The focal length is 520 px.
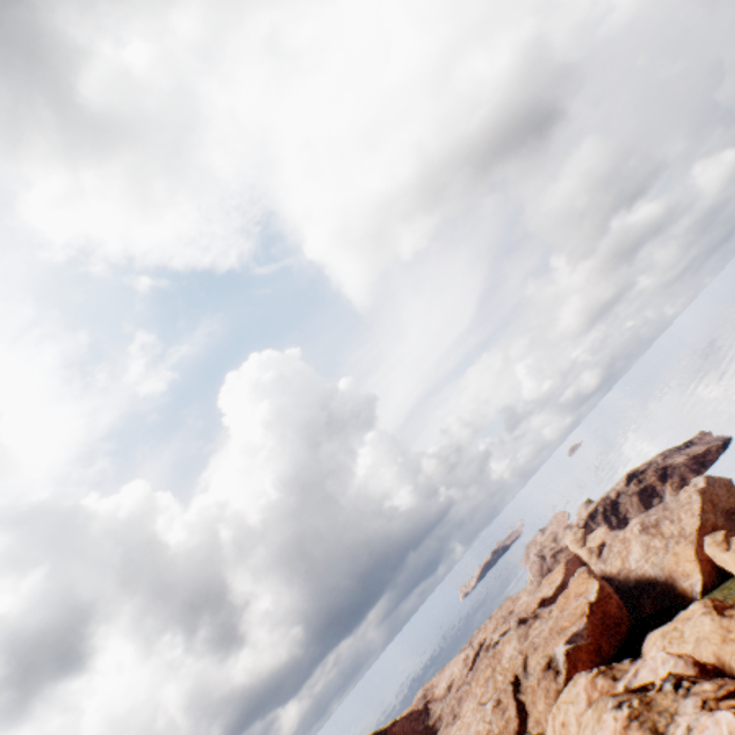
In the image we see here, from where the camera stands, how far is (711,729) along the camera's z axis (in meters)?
29.2

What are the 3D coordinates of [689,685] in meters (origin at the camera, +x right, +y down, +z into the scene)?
(20.22, 20.20, 33.72)

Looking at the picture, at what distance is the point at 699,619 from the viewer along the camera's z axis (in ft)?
175

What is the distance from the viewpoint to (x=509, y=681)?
7283cm

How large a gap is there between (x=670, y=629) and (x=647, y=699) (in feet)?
90.0

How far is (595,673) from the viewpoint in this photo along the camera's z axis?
4937 cm

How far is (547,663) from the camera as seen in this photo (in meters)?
66.3

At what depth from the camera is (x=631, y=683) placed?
45.7 metres

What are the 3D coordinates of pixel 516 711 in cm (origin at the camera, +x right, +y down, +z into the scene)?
(1867, 4399, 6665)

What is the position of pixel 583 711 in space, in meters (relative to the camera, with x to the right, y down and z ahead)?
(19.25, 31.14, 47.49)

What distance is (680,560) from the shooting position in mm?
76912

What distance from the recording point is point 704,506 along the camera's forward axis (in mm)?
80178

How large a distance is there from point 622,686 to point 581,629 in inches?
935

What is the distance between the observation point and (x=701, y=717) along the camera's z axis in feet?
98.8

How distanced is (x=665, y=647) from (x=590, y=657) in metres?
13.5
